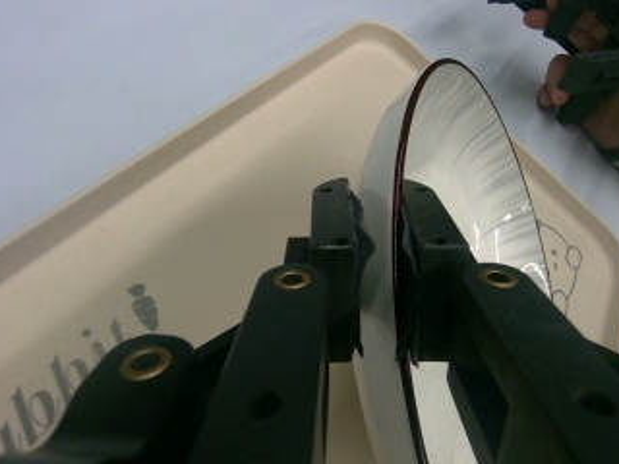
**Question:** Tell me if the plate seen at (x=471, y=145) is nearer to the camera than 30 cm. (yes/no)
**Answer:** yes

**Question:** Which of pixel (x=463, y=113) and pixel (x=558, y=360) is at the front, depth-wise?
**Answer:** pixel (x=558, y=360)

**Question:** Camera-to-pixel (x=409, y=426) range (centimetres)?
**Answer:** 8.2 cm

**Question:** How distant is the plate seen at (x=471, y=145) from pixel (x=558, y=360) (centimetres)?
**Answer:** 13.5 cm

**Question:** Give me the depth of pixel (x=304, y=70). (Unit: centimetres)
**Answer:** 25.8 cm

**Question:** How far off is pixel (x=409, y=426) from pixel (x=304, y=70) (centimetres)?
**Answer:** 22.4 cm

